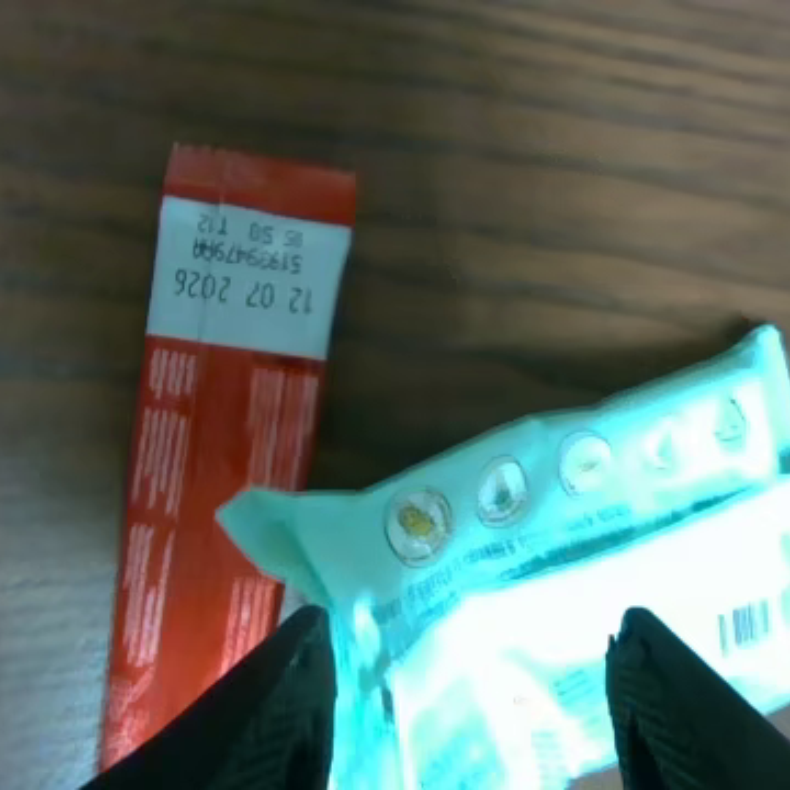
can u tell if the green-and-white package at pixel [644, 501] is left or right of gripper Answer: Right for the green-and-white package at pixel [644, 501].
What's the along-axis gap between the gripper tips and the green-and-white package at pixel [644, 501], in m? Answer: Around 0.047 m forward.
